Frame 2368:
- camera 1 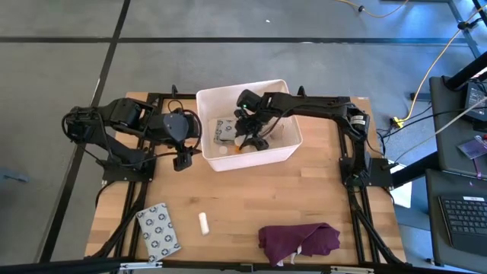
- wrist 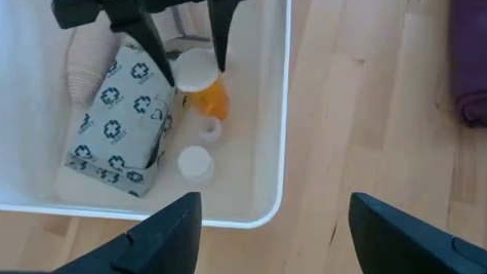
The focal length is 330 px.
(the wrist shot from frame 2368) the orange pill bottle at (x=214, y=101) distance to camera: 0.371 m
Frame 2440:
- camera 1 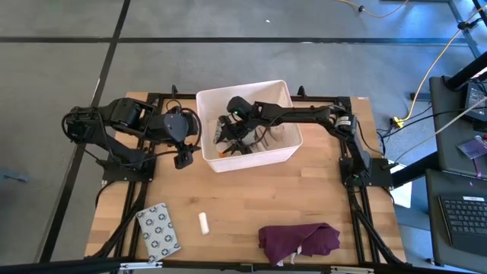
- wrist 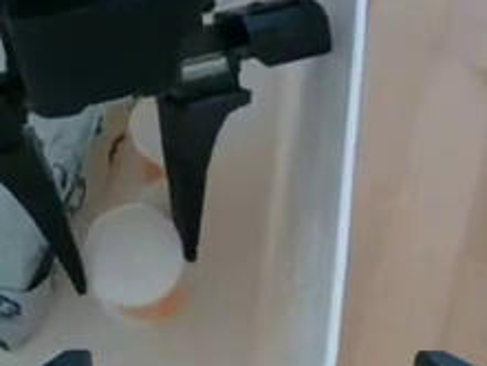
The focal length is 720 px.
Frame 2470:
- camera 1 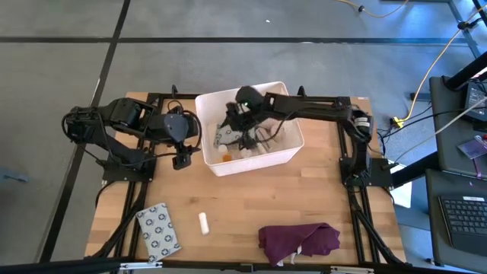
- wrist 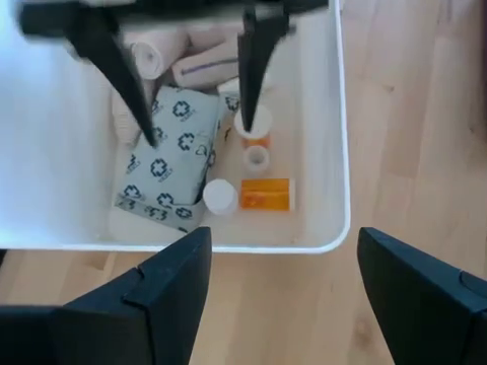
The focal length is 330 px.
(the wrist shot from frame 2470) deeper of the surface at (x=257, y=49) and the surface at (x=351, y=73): the surface at (x=351, y=73)
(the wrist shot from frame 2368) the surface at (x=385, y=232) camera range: 0.080 m
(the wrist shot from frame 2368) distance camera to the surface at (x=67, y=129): 0.450 m
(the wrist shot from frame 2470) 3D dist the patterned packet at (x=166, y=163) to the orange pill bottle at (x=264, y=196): 0.136 m
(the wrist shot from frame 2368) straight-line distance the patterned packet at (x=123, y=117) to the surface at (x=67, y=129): 0.095 m
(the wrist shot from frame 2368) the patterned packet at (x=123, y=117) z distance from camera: 0.422 m
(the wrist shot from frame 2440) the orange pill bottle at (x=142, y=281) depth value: 0.336 m
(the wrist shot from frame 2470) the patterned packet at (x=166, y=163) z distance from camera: 0.432 m
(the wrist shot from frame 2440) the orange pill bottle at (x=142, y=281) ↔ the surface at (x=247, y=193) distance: 0.150 m
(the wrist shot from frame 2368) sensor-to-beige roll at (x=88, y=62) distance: 0.442 m
